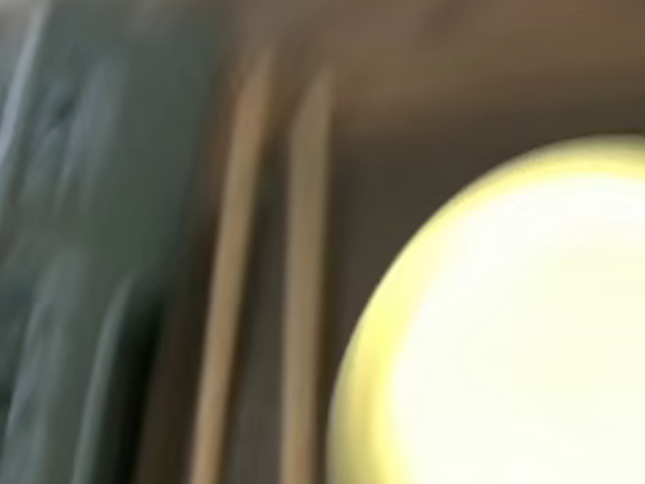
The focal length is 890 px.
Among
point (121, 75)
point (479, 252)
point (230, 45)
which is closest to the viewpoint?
point (479, 252)

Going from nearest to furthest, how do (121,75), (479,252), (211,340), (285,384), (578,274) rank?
(578,274)
(479,252)
(285,384)
(211,340)
(121,75)

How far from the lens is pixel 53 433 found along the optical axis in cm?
41.5

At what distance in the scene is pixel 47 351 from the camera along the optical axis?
42.1 centimetres

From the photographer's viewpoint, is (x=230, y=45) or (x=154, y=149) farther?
(x=230, y=45)

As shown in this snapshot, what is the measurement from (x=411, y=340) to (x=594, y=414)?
0.281 ft

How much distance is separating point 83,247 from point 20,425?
8.4cm

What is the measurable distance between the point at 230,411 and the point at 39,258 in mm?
108

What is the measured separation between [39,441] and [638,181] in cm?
27.7

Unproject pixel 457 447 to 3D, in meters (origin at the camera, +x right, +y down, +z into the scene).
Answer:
(0.054, 0.081, 0.346)

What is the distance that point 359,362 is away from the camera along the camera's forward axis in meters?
0.369

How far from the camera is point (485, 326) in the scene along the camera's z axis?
1.168 feet

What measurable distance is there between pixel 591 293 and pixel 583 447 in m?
0.059

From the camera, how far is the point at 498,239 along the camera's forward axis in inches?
14.11

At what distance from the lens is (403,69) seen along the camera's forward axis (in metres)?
0.433

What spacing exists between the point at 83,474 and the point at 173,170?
0.519ft

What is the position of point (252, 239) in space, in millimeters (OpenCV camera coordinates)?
(-32, -1, 449)

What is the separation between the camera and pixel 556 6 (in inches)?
15.45

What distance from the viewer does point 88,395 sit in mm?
430

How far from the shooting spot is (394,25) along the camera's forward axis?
446 mm

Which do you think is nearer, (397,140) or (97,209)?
(397,140)

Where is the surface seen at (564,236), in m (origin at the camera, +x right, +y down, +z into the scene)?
(0.097, -0.002, 0.345)
